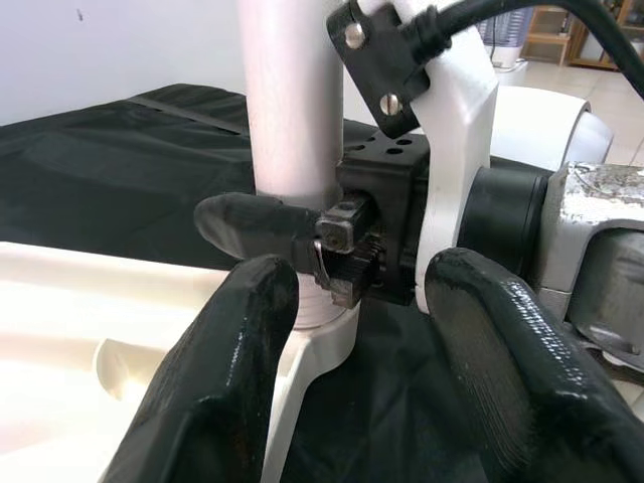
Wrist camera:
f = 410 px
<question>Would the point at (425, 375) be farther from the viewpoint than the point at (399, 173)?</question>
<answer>Yes.</answer>
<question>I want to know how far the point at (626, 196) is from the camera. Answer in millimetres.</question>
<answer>Approx. 105 millimeters.</answer>
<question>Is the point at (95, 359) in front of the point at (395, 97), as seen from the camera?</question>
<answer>No.</answer>
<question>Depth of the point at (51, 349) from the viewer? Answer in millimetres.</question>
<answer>Approx. 184 millimeters.</answer>
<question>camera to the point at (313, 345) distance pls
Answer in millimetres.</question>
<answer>Approx. 180 millimeters.</answer>
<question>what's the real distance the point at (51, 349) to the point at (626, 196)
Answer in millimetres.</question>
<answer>Approx. 226 millimeters.</answer>
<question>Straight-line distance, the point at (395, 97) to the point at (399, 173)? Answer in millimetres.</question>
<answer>Approx. 24 millimeters.</answer>
